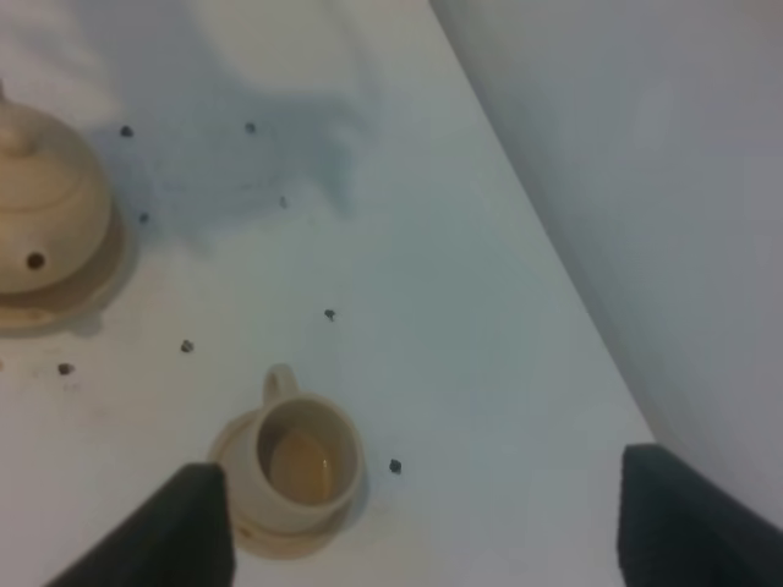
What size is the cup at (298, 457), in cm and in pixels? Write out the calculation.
True size ≈ 6.4 cm
Edge pixels: (260, 526), (330, 401)
Size in pixels = √((330 - 260)² + (526 - 401)²) = 143 px
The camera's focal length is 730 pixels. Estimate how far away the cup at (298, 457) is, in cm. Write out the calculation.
Distance from the camera = focal length × true size / size in pixels = 730 × 6.4 / 143 = 32.7 cm
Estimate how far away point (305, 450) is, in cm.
35.4
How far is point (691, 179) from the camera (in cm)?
49.8
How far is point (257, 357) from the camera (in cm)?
39.8
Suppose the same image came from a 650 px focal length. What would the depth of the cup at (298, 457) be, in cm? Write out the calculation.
Distance from the camera = focal length × true size / size in pixels = 650 × 6.4 / 143 = 29.1 cm
